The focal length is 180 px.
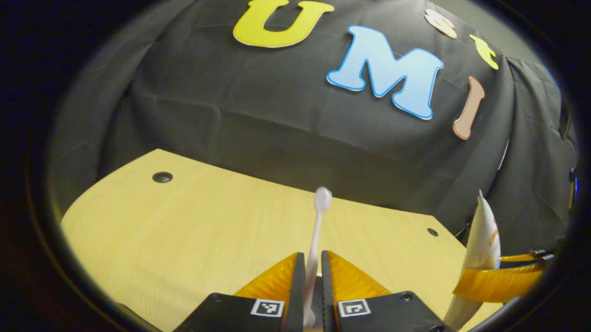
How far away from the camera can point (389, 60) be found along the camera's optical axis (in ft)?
1.410

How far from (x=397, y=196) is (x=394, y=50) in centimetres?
62.7

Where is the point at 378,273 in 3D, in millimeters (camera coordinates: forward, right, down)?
(266, 162, 247)

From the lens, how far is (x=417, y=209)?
23.70 inches

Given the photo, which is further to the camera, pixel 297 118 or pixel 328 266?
pixel 297 118

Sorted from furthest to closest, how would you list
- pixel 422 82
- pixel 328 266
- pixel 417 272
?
pixel 422 82 → pixel 417 272 → pixel 328 266

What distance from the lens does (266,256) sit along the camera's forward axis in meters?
0.277

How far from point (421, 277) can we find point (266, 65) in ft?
2.619

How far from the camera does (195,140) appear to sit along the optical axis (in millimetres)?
559

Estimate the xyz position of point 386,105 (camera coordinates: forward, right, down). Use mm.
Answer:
(505, 296, -233)

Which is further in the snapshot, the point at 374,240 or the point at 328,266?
the point at 374,240

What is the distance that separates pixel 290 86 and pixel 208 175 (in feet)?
1.301

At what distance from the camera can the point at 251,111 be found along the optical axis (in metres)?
0.526

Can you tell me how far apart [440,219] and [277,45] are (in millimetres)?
1027

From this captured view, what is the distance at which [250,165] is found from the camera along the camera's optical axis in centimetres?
58.5

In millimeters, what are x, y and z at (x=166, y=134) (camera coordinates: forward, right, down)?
(547, -500, -144)

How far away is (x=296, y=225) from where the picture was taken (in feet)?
1.313

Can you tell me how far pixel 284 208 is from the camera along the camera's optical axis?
459 mm

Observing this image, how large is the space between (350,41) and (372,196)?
639 millimetres

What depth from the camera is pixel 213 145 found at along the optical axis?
0.564 metres

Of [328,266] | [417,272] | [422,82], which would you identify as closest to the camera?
[328,266]

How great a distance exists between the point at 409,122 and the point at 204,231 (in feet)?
2.273

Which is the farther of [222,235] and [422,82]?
[422,82]
